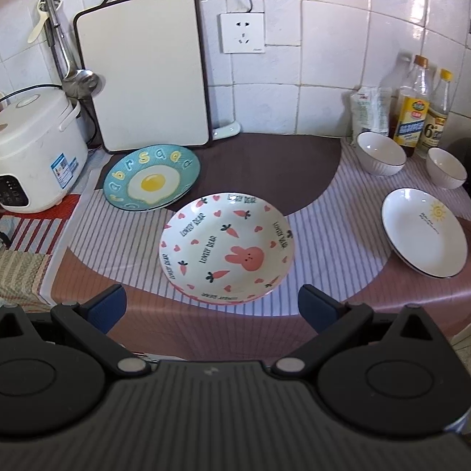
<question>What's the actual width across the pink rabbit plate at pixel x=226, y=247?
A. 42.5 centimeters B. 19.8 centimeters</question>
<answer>B.</answer>
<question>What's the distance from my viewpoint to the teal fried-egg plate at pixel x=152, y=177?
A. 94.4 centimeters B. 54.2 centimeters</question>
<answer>B.</answer>
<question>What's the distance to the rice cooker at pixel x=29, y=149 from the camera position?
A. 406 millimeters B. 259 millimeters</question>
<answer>A.</answer>
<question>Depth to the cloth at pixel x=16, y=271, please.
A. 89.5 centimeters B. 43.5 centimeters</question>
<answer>B.</answer>
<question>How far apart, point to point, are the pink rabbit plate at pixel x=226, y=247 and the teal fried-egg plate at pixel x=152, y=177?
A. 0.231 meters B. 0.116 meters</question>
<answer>A.</answer>
